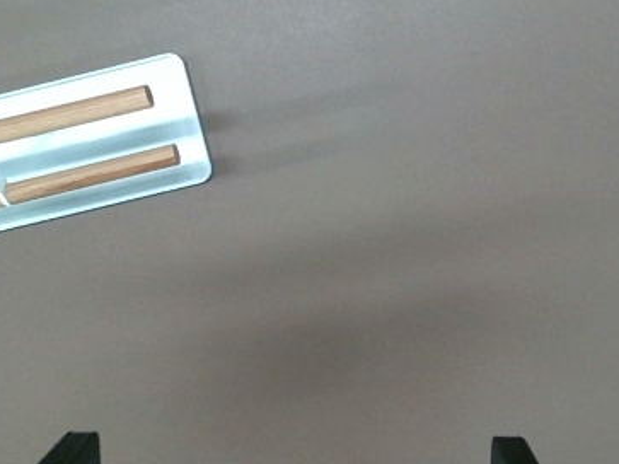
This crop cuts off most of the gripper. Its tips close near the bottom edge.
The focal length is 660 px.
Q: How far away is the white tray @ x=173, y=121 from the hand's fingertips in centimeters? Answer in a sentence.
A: It's 41 centimetres.
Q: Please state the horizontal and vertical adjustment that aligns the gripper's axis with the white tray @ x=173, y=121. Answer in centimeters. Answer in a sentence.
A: Go 12 centimetres left and 9 centimetres up.
